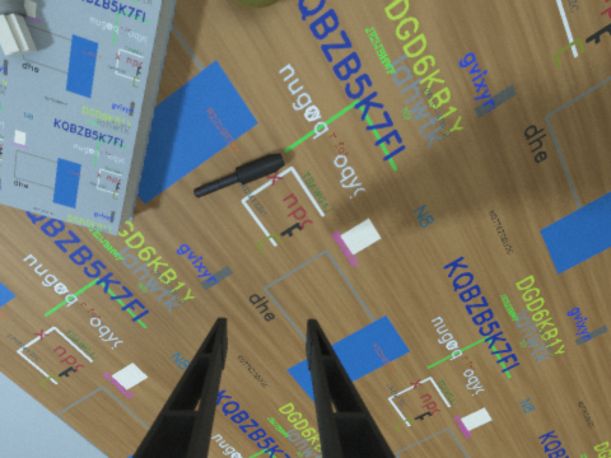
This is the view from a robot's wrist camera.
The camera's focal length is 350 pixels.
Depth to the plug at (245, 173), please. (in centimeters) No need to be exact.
21 centimeters.
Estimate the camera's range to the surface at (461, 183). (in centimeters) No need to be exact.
24 centimeters.
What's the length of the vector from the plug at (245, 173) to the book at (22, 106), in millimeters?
120 millimeters.
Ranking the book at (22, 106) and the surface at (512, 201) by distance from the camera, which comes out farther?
The surface at (512, 201).
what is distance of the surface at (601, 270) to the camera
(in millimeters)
279 millimeters.
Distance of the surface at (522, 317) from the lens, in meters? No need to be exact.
0.29 meters.
